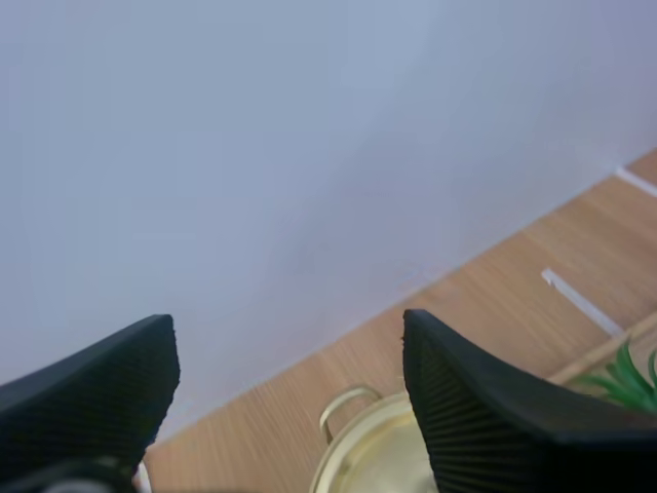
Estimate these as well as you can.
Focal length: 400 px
**Question:** How much farther away does the spot at (x=563, y=226) sit than the spot at (x=476, y=390) in meters? Return JSON.
**Answer:** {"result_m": 0.374}

**Question:** How much farther away does the spot at (x=508, y=289) sit than the spot at (x=634, y=383) in meters? Return JSON.
**Answer:** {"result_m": 0.136}

**Question:** How much farther away does the spot at (x=292, y=309) sit than the spot at (x=279, y=163) in meters? Return JSON.
**Answer:** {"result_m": 0.101}

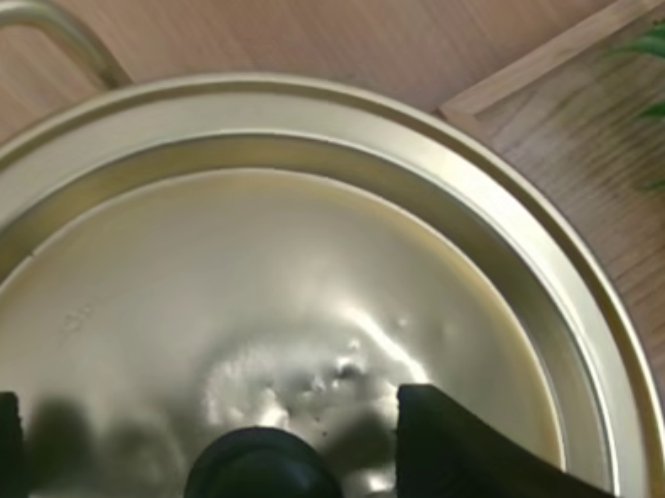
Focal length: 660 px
**Question:** How much farther away does the spot at (x=475, y=42) sit than the spot at (x=17, y=201) in meters? Return JSON.
**Answer:** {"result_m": 0.113}

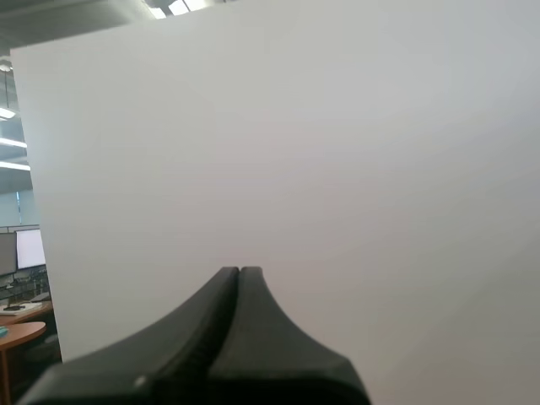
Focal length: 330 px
**Question:** How much farther away does the spot at (x=51, y=137) sit than the spot at (x=482, y=306) in meters? Return JSON.
**Answer:** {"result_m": 0.091}

